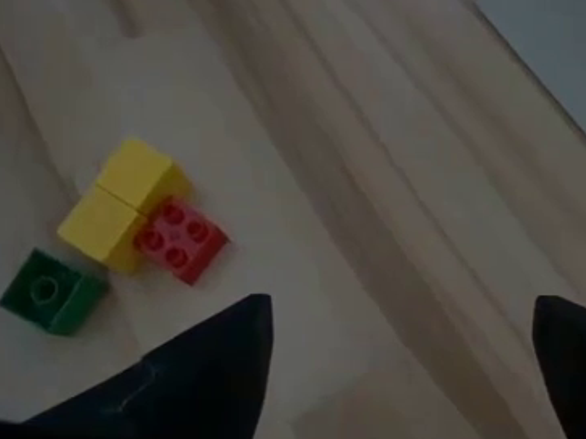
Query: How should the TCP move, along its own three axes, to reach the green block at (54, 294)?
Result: 15.7 centimeters left, 6.3 centimeters down, 12.7 centimeters forward
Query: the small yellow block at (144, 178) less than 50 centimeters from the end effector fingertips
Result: yes
